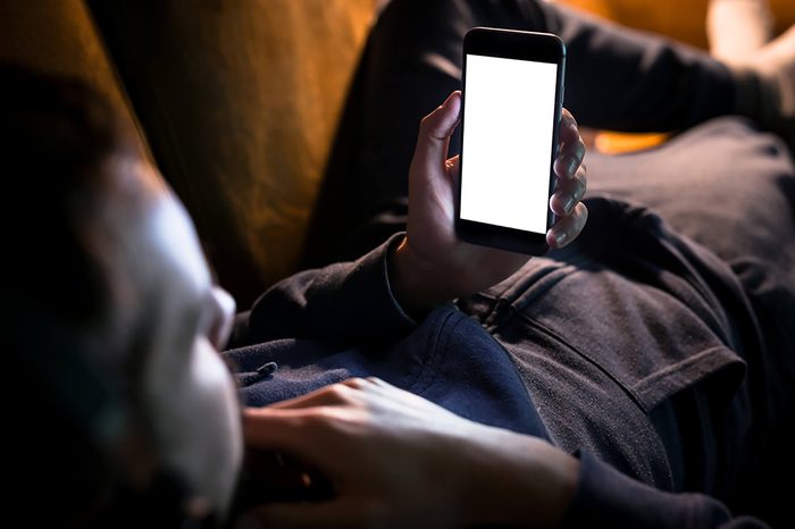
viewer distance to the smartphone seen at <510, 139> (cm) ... 76.7
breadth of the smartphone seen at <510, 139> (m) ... 0.058
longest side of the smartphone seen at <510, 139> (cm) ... 13.5
